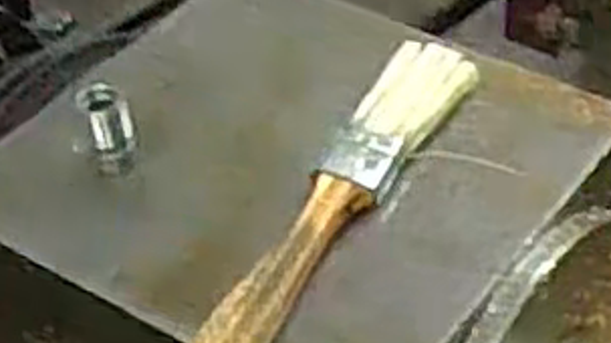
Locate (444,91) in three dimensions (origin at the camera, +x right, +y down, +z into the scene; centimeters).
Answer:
(4.5, -2.6, 42.6)

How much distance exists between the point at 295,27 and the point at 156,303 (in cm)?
13.3

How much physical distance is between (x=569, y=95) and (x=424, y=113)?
0.051 metres

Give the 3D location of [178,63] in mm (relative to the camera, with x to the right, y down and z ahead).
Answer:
(-44, -37, 462)

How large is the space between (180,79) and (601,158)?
146 millimetres

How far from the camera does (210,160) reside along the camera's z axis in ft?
1.414

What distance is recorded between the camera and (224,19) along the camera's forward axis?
1.564 feet

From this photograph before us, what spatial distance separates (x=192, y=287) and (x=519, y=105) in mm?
124

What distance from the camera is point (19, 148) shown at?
1.415ft

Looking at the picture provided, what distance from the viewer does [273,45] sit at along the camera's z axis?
1.526 feet

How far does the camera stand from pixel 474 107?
430 mm

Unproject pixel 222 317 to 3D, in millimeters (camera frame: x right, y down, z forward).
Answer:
(-22, 40, 364)

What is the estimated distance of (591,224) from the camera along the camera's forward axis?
16.03 inches

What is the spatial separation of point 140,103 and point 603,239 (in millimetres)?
160

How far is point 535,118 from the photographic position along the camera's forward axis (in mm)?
427

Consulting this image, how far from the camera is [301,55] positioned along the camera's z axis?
18.15 inches

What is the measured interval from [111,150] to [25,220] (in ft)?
0.111

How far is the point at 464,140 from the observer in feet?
1.383
